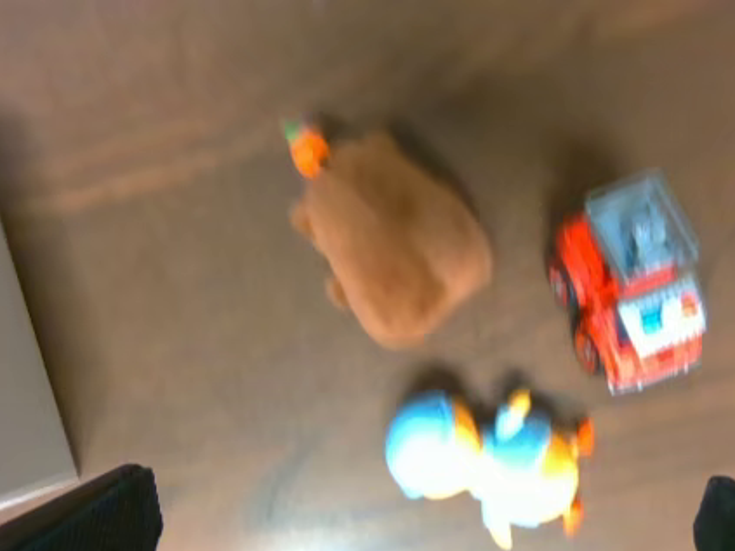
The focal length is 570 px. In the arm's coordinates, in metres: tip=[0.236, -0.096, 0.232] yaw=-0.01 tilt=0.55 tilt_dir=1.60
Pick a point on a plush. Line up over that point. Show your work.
Plush: pixel (391, 226)
Going straight down, the gripper lands at: (429, 424)
Error right in the image ≈ -0.018 m
Error up in the image ≈ 0.096 m
Image right, in the arm's axes = (cos(yaw), sin(yaw)) = (cos(-0.01), sin(-0.01)) = (1.000, -0.010)
Image up, in the arm's axes = (-sin(yaw), cos(yaw)) = (0.010, 1.000)
Move = error right × image right + error up × image up = -0.018 × (1.000, -0.010) + 0.096 × (0.010, 1.000) = (-0.017, 0.096) m
New position = tip + move = (0.236, -0.096) + (-0.017, 0.096) = (0.219, 0.000) m
Length of the move = √((-0.017)² + 0.096²) = 0.097 m
Lined up before the move (within 0.02 m)? 0.097 ≥ 0.02, so no
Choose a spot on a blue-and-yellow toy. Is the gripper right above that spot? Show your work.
Blue-and-yellow toy: pixel (511, 463)
Going straight down, the gripper lands at: (429, 424)
Error right in the image ≈ 0.043 m
Error up in the image ≈ -0.021 m
Image right, in the arm's axes = (cos(yaw), sin(yaw)) = (cos(-0.01), sin(-0.01)) = (1.000, -0.010)
Image up, in the arm's axes = (-sin(yaw), cos(yaw)) = (0.010, 1.000)
Move = error right × image right + error up × image up = 0.043 × (1.000, -0.010) + (-0.021) × (0.010, 1.000) = (0.043, -0.021) m
New position = tip + move = (0.236, -0.096) + (0.043, -0.021) = (0.279, -0.117) m
Length of the move = √(0.043² + (-0.021)²) = 0.048 m
Lined up (within 0.02 m)? 0.048 ≥ 0.02, so no
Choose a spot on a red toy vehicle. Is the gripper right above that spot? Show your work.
Red toy vehicle: pixel (622, 259)
Going straight down, the gripper lands at: (429, 424)
Error right in the image ≈ 0.093 m
Error up in the image ≈ 0.080 m
Image right, in the arm's axes = (cos(yaw), sin(yaw)) = (cos(-0.01), sin(-0.01)) = (1.000, -0.010)
Image up, in the arm's axes = (-sin(yaw), cos(yaw)) = (0.010, 1.000)
Move = error right × image right + error up × image up = 0.093 × (1.000, -0.010) + 0.080 × (0.010, 1.000) = (0.094, 0.079) m
New position = tip + move = (0.236, -0.096) + (0.094, 0.079) = (0.330, -0.017) m
Length of the move = √(0.094² + 0.079²) = 0.123 m
Lined up (within 0.02 m)? 0.123 ≥ 0.02, so no
